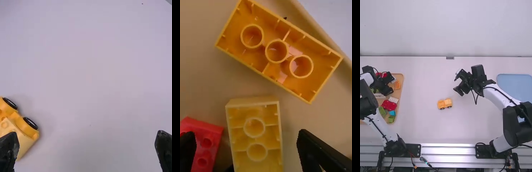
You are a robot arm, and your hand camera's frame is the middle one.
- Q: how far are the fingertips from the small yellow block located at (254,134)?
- 1.5 cm
